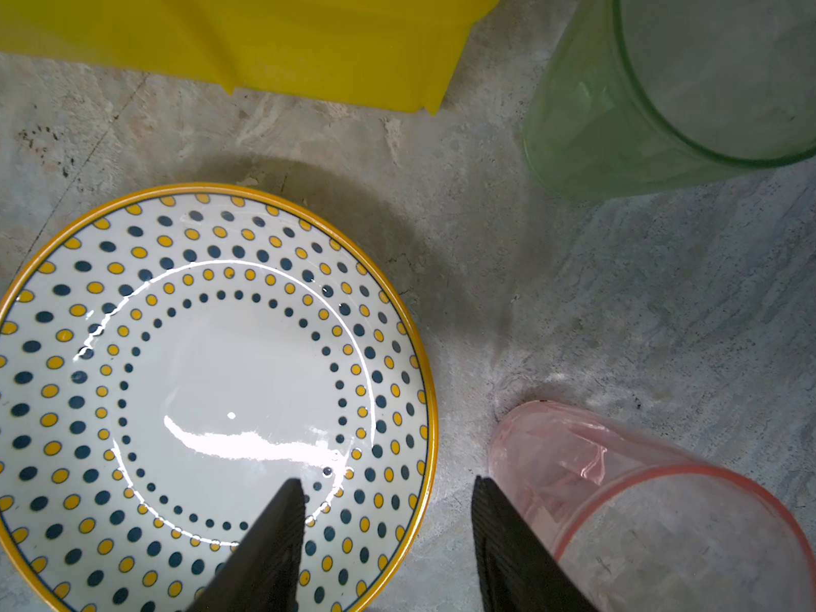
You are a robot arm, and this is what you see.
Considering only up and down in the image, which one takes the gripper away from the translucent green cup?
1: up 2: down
2: down

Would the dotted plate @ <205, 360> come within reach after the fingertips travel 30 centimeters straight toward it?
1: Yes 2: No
1: Yes

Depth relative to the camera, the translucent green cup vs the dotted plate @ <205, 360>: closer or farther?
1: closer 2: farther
1: closer

